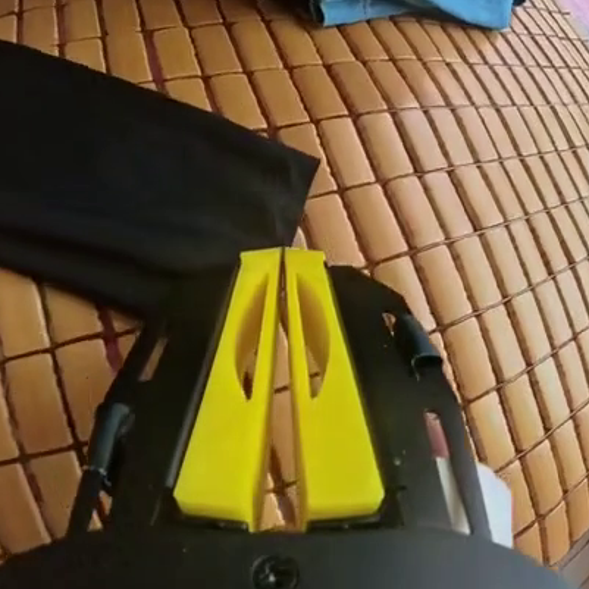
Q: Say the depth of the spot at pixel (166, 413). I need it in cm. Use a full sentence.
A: The camera depth at the spot at pixel (166, 413) is 7.2 centimeters.
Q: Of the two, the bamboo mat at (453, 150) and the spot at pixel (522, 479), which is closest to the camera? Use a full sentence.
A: Between the bamboo mat at (453, 150) and the spot at pixel (522, 479), the one that comes first in depth is the spot at pixel (522, 479).
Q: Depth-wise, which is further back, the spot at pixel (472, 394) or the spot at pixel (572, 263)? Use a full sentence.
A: Between the spot at pixel (472, 394) and the spot at pixel (572, 263), the greater distance from the camera belongs to the spot at pixel (572, 263).
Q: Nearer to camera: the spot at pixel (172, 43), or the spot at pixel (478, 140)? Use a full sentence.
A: When the spot at pixel (172, 43) and the spot at pixel (478, 140) are compared by distance to the camera, the closer is the spot at pixel (172, 43).
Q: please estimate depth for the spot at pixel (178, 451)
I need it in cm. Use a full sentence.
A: The range from the camera to the spot at pixel (178, 451) is 6.6 centimeters.
